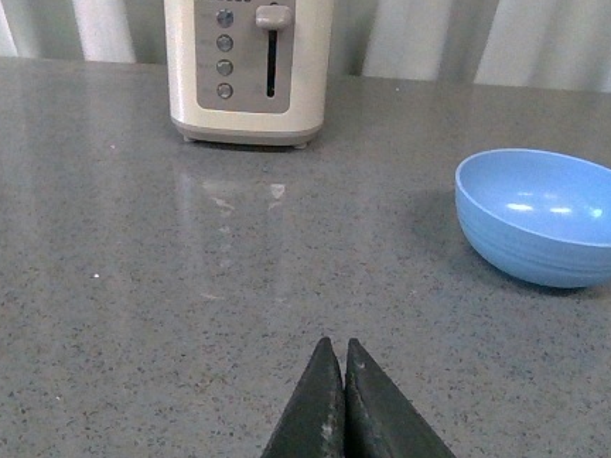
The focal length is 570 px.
From the lens, the spot at pixel (132, 205) is about 44.8 cm away.
The spot at pixel (183, 78) has a depth from the camera of 50.3 cm.
From the lens, the spot at pixel (488, 81) is about 81.2 cm away.
